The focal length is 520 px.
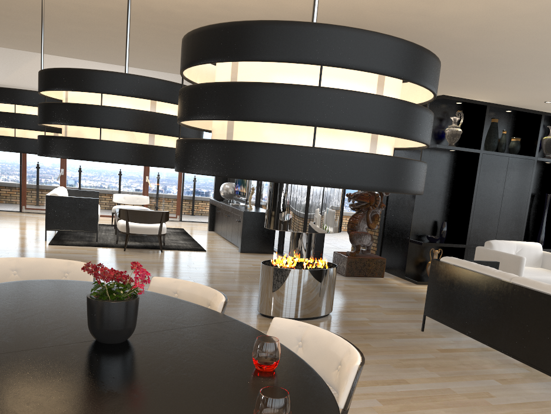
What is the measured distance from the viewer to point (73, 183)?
14287 millimetres

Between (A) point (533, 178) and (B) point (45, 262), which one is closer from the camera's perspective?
(B) point (45, 262)

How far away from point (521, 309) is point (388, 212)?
4.71 meters

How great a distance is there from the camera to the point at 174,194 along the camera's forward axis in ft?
43.5

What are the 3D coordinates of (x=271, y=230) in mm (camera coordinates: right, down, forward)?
(-78, 419, 9310)

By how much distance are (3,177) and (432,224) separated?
960 centimetres

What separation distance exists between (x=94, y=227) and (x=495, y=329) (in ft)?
22.1

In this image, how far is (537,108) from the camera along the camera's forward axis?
786 centimetres

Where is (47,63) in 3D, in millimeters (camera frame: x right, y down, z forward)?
(-4886, -3051, 11672)

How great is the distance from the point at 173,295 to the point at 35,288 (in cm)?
69

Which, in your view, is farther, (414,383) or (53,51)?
(53,51)

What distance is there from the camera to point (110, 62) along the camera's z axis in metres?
7.53

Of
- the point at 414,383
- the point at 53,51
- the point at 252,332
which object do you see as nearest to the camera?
the point at 252,332

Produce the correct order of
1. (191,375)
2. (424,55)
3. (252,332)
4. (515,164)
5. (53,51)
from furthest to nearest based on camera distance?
(515,164) → (53,51) → (252,332) → (191,375) → (424,55)

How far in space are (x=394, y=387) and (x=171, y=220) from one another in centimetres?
1031

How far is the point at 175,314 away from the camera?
231 cm

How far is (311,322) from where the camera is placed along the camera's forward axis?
201 inches

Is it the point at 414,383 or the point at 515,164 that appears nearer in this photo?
the point at 414,383

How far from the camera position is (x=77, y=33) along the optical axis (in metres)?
6.01

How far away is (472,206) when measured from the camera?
782 centimetres

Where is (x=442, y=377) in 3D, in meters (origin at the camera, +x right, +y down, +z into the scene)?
(1.30, 1.31, 3.90)

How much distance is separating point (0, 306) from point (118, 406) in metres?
1.11

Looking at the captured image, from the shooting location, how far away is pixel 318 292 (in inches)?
205
